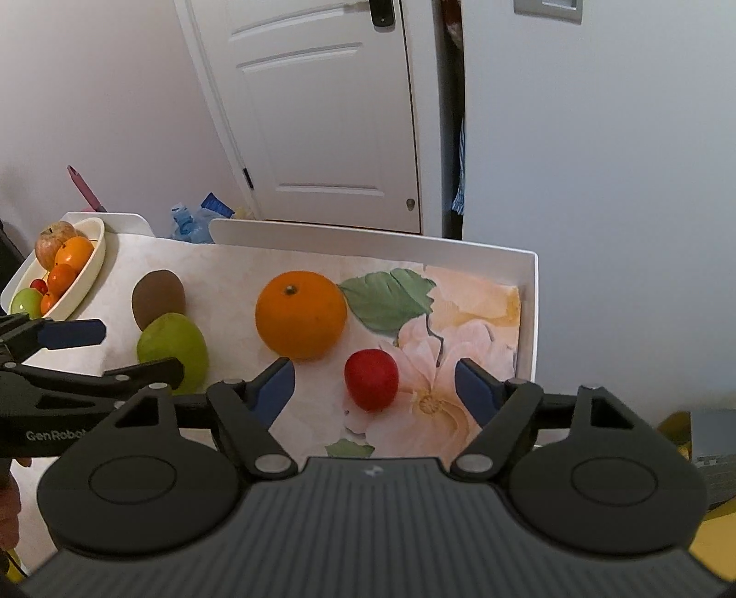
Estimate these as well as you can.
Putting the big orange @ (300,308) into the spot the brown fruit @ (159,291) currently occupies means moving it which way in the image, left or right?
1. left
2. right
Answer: 1
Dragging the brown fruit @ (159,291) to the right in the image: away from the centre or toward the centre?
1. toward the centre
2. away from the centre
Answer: 1
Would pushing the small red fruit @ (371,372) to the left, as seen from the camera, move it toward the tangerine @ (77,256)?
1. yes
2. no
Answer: 1
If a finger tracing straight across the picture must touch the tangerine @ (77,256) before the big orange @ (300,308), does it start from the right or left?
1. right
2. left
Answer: 2
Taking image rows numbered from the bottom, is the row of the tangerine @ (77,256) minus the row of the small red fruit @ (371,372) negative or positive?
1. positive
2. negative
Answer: 1
